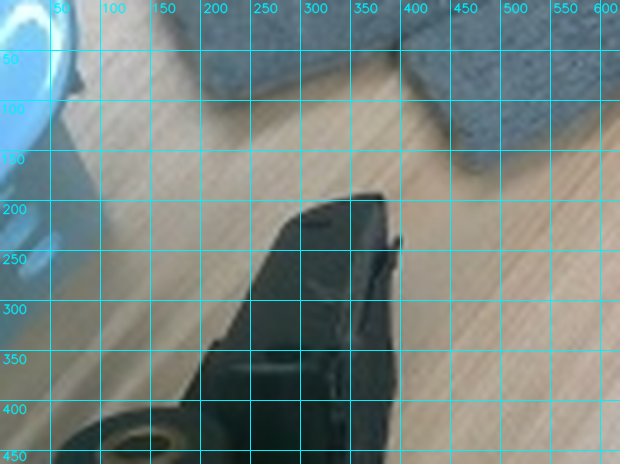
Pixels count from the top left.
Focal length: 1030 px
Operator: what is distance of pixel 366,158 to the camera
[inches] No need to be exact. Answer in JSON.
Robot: {"value_in": 8}
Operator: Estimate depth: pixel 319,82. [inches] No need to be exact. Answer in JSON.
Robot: {"value_in": 8}
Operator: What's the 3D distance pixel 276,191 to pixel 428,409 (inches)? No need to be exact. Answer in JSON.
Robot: {"value_in": 2}
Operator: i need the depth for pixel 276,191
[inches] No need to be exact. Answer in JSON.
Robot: {"value_in": 8}
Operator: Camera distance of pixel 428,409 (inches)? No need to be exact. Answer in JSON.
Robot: {"value_in": 7}
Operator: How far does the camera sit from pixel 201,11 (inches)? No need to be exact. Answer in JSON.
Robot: {"value_in": 8}
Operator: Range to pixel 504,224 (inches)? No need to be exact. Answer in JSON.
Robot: {"value_in": 7}
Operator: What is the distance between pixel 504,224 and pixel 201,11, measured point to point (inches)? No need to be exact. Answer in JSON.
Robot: {"value_in": 3}
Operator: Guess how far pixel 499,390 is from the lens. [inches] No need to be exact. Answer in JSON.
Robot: {"value_in": 7}
